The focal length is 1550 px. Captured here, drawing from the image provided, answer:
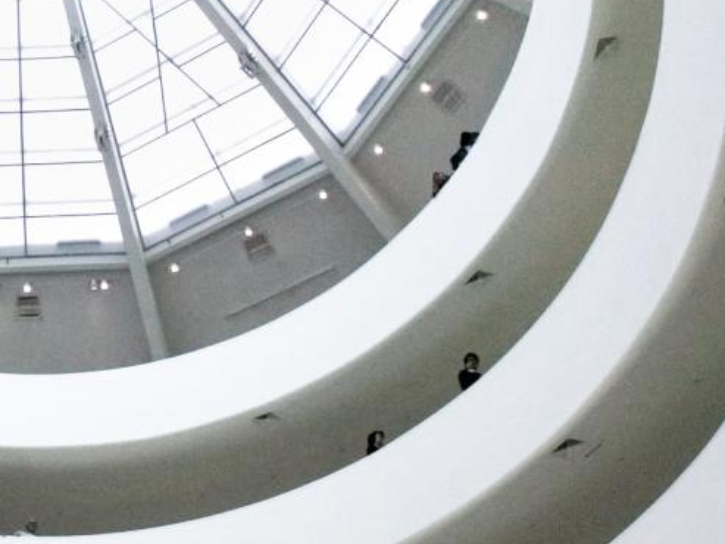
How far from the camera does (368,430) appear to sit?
23.3 meters

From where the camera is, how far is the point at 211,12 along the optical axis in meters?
25.6

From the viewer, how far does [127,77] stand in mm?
26622

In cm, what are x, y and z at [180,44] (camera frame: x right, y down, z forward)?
(-315, -389, 2647)

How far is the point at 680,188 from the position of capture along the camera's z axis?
54.8 ft

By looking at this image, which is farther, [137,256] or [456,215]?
[137,256]

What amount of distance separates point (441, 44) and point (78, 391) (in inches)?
310

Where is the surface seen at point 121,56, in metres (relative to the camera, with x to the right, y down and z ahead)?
(-4.18, -3.72, 26.50)

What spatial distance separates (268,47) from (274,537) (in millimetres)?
9428

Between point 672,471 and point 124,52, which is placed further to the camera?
point 124,52

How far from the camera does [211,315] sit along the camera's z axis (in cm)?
2703

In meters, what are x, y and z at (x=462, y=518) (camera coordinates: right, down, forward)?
(1.11, 2.89, 18.57)

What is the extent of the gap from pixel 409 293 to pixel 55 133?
27.2 feet

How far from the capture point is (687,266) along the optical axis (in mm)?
16695

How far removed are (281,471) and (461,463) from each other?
5.46 m

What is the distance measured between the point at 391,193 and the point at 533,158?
19.3 feet

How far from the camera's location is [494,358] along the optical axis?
22455 millimetres

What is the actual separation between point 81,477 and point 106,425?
108 cm

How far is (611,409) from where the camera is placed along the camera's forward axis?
1784cm

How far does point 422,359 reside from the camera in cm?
2237
